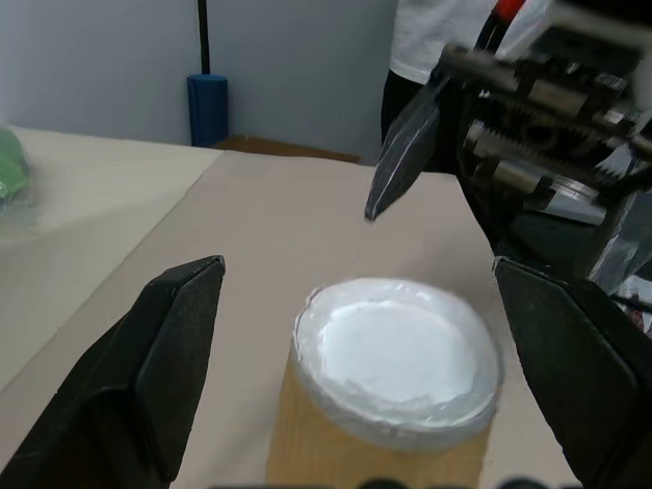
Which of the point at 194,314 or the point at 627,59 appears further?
the point at 627,59

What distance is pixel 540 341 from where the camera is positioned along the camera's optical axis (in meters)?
0.082

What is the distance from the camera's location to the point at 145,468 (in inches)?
2.52

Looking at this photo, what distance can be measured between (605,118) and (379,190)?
0.074 metres

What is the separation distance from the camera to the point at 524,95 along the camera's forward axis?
0.135 m

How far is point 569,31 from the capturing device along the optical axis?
0.433ft

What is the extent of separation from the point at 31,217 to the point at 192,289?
1.586ft

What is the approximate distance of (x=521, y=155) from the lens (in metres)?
0.146

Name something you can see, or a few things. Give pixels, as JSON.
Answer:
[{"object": "top cup", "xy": [391, 381]}, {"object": "white shirt", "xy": [437, 34]}]

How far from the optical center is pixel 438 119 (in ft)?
0.463

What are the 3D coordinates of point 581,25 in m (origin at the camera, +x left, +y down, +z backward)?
(-0.081, -0.070, -0.130)

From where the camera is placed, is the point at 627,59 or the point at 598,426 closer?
the point at 598,426

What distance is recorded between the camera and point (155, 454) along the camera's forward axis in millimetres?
64

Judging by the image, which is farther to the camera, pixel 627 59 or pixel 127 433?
pixel 627 59

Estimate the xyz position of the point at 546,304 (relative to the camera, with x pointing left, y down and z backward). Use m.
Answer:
(-0.043, 0.012, -0.080)

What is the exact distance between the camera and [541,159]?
14.4 centimetres

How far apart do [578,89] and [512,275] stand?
0.247 feet
